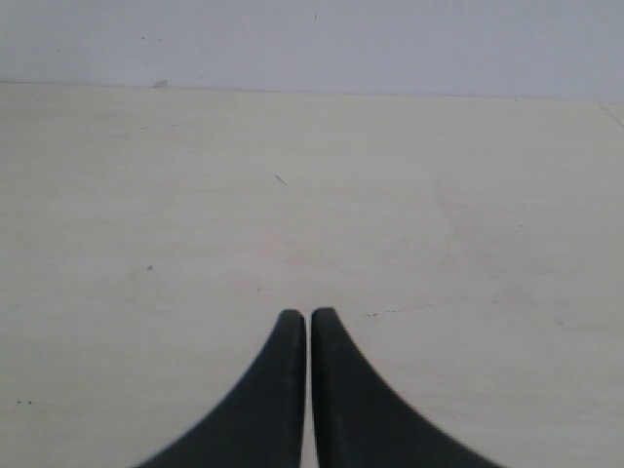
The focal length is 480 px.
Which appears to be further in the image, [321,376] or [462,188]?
[462,188]

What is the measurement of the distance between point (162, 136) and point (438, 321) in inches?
14.77

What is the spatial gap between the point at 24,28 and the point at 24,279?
1.354 feet

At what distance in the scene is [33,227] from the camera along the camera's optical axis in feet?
1.369

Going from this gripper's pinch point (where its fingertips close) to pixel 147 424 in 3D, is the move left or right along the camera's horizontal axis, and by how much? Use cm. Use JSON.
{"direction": "left", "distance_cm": 9.2}

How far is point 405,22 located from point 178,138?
12.09 inches

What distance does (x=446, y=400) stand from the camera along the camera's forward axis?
0.963 feet

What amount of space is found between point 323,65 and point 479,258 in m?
0.353

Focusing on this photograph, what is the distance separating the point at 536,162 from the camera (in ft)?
1.732

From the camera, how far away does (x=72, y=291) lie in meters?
0.358

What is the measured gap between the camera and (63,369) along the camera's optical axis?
11.98 inches

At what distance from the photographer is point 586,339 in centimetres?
33.3

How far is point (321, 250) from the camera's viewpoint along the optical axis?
402 mm

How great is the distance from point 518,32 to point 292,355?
2.017 ft

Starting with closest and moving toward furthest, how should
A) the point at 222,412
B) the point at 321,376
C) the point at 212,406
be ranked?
the point at 222,412
the point at 321,376
the point at 212,406

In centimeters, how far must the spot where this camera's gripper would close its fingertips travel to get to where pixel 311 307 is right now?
23.3

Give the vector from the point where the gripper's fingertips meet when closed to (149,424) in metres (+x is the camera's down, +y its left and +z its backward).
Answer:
(0.088, 0.091, -0.156)

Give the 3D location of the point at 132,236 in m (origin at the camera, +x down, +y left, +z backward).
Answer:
(0.019, 0.152, -0.411)

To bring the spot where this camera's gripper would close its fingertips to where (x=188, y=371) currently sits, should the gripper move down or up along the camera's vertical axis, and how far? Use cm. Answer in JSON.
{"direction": "down", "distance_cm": 6.8}

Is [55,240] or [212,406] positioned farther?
[55,240]

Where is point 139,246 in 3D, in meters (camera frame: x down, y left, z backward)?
(0.026, 0.142, -0.401)

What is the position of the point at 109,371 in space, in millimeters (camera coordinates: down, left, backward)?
(99, 126, -303)

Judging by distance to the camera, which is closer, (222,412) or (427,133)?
(222,412)

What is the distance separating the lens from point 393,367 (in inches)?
12.25

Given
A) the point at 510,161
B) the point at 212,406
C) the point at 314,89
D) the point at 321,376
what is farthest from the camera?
the point at 314,89

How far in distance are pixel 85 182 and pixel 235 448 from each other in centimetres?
46.8

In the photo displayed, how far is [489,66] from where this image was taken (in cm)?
62.3
